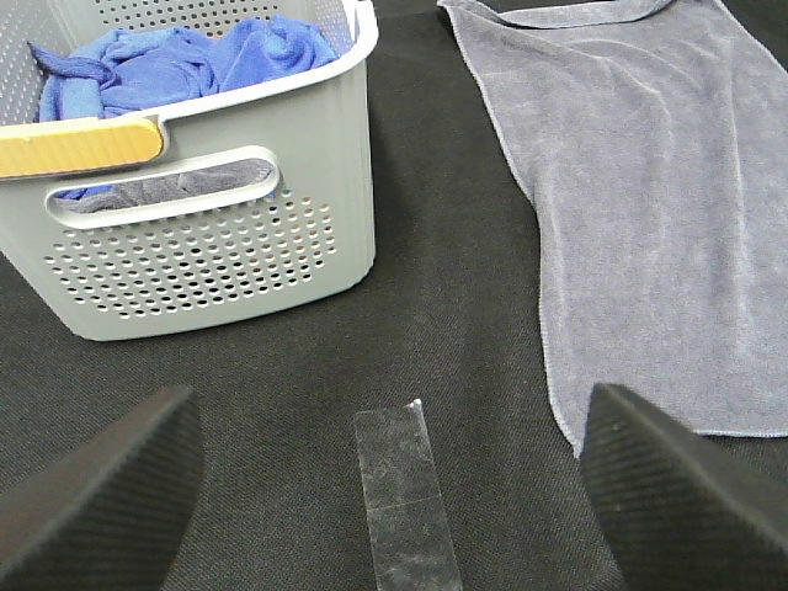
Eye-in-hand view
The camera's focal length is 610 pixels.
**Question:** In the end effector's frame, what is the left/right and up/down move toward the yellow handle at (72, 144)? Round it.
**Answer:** The offset is 0.15 m to the left and 0.02 m up.

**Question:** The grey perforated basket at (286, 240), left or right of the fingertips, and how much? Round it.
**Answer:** That's 0.06 m to the left.

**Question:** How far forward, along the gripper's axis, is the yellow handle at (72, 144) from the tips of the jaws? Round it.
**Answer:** 0.19 m forward.

